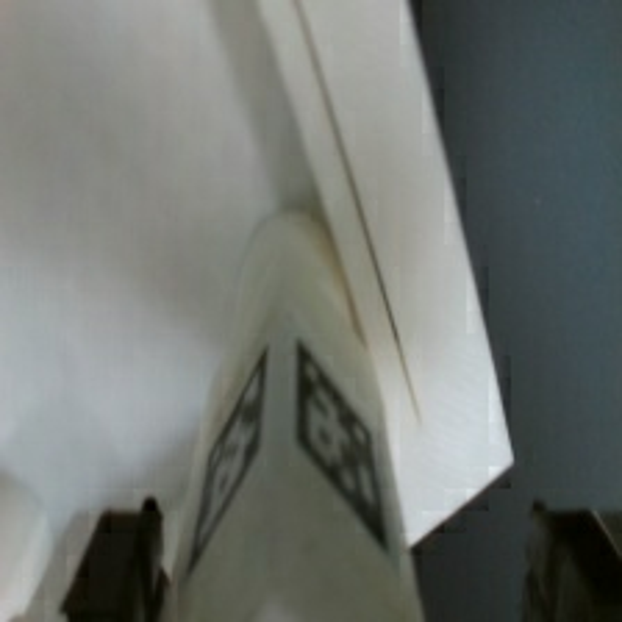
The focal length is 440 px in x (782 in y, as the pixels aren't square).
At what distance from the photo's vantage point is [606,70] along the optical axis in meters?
0.127

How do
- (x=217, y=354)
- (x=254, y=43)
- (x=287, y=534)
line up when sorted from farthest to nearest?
(x=217, y=354) > (x=254, y=43) > (x=287, y=534)

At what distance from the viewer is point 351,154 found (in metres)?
0.098

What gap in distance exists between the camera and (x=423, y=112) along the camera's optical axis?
9.7cm

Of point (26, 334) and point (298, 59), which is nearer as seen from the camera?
point (298, 59)

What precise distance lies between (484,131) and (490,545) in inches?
3.48

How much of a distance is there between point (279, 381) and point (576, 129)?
4.35 inches

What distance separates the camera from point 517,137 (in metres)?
0.129

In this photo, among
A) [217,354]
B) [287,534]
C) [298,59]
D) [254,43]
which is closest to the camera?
[287,534]

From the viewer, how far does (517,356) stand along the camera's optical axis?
0.480 ft

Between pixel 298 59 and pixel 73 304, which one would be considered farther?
pixel 73 304

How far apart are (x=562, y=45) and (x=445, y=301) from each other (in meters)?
0.058

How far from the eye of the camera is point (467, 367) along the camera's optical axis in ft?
0.369

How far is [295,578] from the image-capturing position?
0.054 m

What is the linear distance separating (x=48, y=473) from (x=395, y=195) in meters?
0.123

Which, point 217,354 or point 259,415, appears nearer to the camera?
point 259,415

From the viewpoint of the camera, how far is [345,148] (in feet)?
0.321

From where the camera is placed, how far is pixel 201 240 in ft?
0.419

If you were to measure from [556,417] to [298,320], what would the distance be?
4.43 inches

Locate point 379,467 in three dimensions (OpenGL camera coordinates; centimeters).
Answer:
(1.0, -1.4, -6.8)

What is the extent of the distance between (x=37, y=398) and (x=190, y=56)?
79mm

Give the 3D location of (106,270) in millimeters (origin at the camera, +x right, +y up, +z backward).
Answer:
(-61, 6, -129)

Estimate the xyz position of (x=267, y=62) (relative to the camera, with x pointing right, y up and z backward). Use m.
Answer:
(-0.013, 0.036, -0.117)
